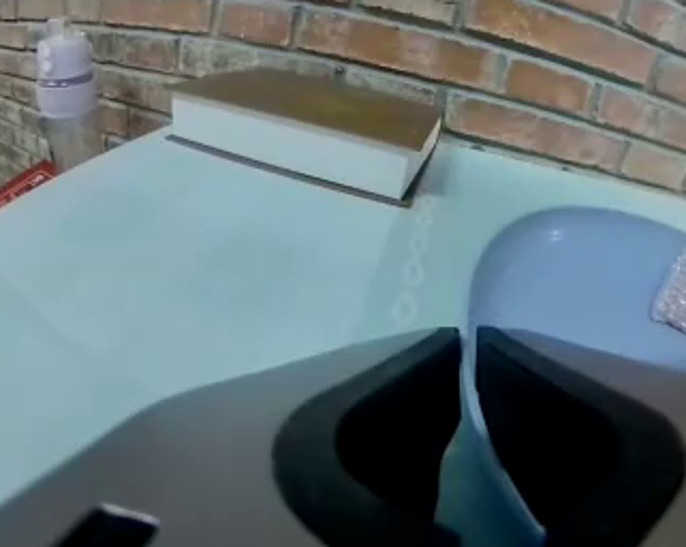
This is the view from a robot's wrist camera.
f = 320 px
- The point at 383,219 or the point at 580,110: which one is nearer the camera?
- the point at 383,219
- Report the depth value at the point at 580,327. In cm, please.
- around 14.0 cm
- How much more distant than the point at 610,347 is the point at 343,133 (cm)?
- around 7.6 cm
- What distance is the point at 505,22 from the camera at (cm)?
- around 23.5 cm
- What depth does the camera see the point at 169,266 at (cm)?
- around 17.0 cm
